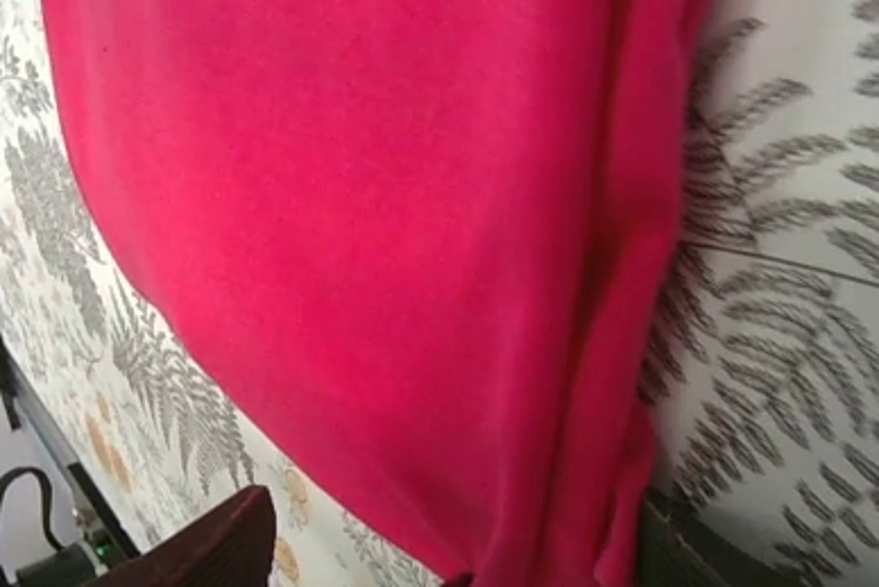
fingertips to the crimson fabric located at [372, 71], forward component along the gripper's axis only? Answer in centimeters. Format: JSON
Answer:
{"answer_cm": 3.9}
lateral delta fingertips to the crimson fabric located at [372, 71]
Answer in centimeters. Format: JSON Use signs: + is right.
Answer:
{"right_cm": -1.1}
